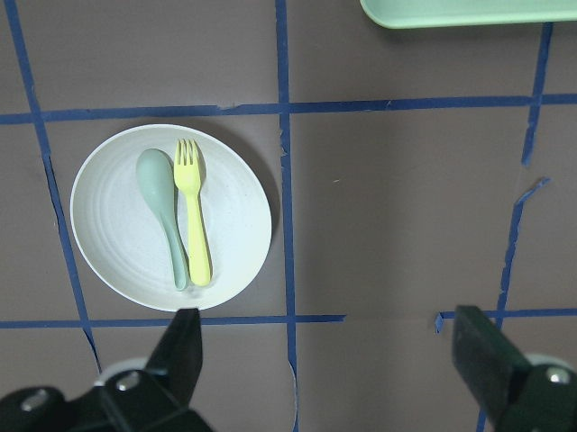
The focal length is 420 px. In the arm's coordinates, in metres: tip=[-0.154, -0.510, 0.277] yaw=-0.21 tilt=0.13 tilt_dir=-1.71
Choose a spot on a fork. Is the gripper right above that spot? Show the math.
Fork: at (187, 170)
Going straight down, the gripper lands at: (310, 163)
Gap right in the image: about -0.119 m
Gap up in the image: about -0.002 m
Image right, in the arm's axes = (cos(yaw), sin(yaw)) = (cos(-0.21), sin(-0.21)) = (0.978, -0.208)
Image up, in the arm's axes = (-sin(yaw), cos(yaw)) = (0.208, 0.978)
Move = gap right * image right + gap up * image up = -0.119 * (0.978, -0.208) + (-0.002) * (0.208, 0.978) = (-0.117, 0.023) m
Target = tip + move = (-0.154, -0.510) + (-0.117, 0.023) = (-0.271, -0.487) m
Length of the move = sqrt((-0.117)^2 + 0.023^2) = 0.119 m
Lined up (within 0.02 m)? 0.119 >= 0.02, so no
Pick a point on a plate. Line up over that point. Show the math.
Plate: at (119, 236)
Going straight down, the gripper lands at: (310, 163)
Gap right in the image: about -0.200 m
Gap up in the image: about -0.073 m
Image right, in the arm's axes = (cos(yaw), sin(yaw)) = (cos(-0.21), sin(-0.21)) = (0.978, -0.208)
Image up, in the arm's axes = (-sin(yaw), cos(yaw)) = (0.208, 0.978)
Move = gap right * image right + gap up * image up = -0.200 * (0.978, -0.208) + (-0.073) * (0.208, 0.978) = (-0.211, -0.030) m
Target = tip + move = (-0.154, -0.510) + (-0.211, -0.030) = (-0.365, -0.540) m
Length of the move = sqrt((-0.211)^2 + (-0.030)^2) = 0.213 m
Lined up before the move (within 0.02 m)? 0.213 >= 0.02, so no
